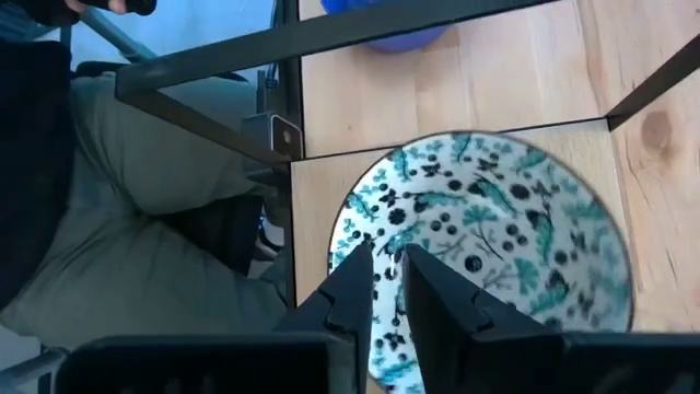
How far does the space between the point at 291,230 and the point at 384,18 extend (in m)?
0.20

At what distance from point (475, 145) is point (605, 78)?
161mm

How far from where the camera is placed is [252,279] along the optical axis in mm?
523

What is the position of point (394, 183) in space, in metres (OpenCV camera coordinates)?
(0.017, -0.007, 0.156)

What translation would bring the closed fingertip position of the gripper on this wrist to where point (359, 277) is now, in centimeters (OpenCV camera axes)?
(-1.0, -0.1, -2.9)

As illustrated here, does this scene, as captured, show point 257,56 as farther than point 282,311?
No

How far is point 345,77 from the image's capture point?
0.29 meters

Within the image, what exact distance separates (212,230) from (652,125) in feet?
1.76

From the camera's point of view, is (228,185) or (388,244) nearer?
(388,244)

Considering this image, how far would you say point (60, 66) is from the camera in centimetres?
44.8

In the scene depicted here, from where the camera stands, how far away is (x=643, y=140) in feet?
0.74

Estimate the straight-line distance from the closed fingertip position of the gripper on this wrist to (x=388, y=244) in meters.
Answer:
0.07

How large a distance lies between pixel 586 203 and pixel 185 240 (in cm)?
50.9

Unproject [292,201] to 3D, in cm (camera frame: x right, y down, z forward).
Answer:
(-5.0, 0.3, 27.9)

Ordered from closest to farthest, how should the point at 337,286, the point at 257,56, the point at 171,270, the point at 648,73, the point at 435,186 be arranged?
1. the point at 337,286
2. the point at 257,56
3. the point at 435,186
4. the point at 648,73
5. the point at 171,270

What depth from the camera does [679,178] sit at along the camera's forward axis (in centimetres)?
21.7

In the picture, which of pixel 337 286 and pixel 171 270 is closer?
pixel 337 286

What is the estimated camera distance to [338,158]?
27.7cm

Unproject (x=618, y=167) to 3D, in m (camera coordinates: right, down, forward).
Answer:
(0.170, -0.020, 0.227)

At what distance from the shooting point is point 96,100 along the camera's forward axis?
474 mm

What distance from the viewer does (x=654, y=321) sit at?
0.21 metres

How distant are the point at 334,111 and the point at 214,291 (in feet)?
1.05

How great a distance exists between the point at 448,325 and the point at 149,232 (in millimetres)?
525

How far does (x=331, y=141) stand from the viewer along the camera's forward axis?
28.5cm

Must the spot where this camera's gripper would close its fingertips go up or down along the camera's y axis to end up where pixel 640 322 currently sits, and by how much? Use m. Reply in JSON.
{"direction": "down", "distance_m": 0.057}

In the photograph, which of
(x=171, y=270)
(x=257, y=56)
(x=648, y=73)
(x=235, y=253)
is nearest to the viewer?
(x=257, y=56)

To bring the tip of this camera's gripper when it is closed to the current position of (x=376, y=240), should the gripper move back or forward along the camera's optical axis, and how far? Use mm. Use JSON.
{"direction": "forward", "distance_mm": 61}
